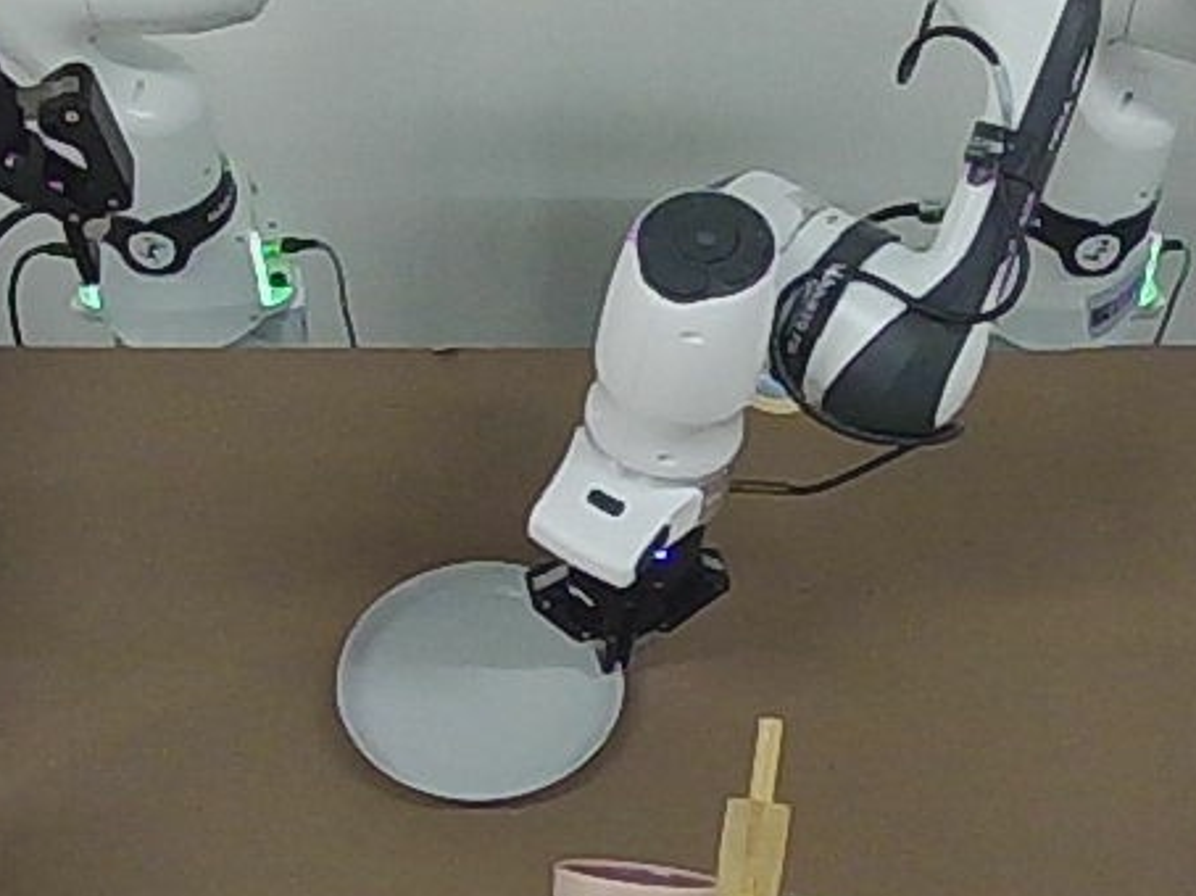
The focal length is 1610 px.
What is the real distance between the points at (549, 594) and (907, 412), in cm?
25.9
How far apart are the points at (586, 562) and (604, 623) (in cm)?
14.8
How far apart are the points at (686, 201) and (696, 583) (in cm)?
28.1
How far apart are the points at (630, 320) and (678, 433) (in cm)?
7.2
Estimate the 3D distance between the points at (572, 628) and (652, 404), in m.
0.228
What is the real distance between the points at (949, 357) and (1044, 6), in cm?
17.7
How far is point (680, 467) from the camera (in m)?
0.863
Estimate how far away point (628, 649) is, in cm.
105.2
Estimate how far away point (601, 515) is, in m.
0.872
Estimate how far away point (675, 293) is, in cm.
78.1
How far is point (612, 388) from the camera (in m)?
0.835
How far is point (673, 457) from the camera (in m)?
0.859
